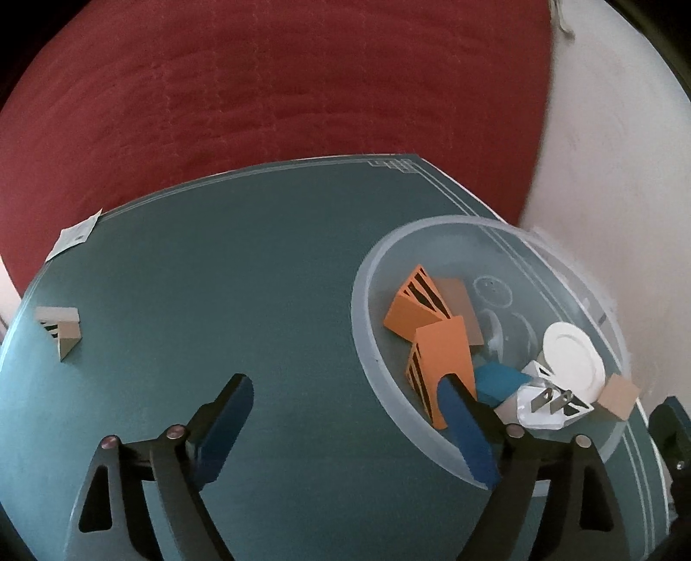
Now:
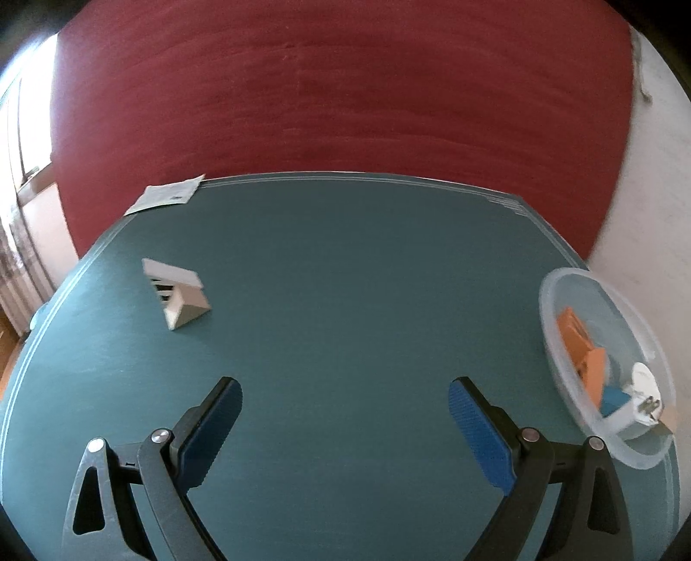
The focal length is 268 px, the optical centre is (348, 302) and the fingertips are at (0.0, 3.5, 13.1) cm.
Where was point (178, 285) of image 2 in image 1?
[60, 323]
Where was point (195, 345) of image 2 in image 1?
[72, 370]
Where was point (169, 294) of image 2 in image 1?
[57, 331]
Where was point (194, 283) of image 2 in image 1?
[74, 318]
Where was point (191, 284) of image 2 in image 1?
[71, 319]
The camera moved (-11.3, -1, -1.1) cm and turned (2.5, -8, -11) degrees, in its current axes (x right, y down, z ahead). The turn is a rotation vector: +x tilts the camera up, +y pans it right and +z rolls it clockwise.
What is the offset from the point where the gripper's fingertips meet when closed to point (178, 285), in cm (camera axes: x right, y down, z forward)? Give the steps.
Same point in image 1: (60, 323)
Lens distortion: too large to triangulate
Estimated depth ≈ 18.0 cm
Right of the camera ≈ -13.4 cm
Down from the camera ≈ -1.3 cm
Offset = (right, down, depth) - fingertips = (-13.4, -1.3, 18.0) - (0.0, 3.5, 13.1) = (-13.4, -4.8, 4.9) cm
If I closed now, would that point be between the fingertips? no
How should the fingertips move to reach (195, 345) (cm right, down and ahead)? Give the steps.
Same point in image 1: (72, 370)
Lens distortion: too large to triangulate
Estimated depth ≈ 16.7 cm
Right of the camera ≈ -10.9 cm
Down from the camera ≈ 3.0 cm
Offset = (right, down, depth) - fingertips = (-10.9, 3.0, 16.7) - (0.0, 3.5, 13.1) = (-10.9, -0.5, 3.6) cm
If I closed now, would that point be between the fingertips? no
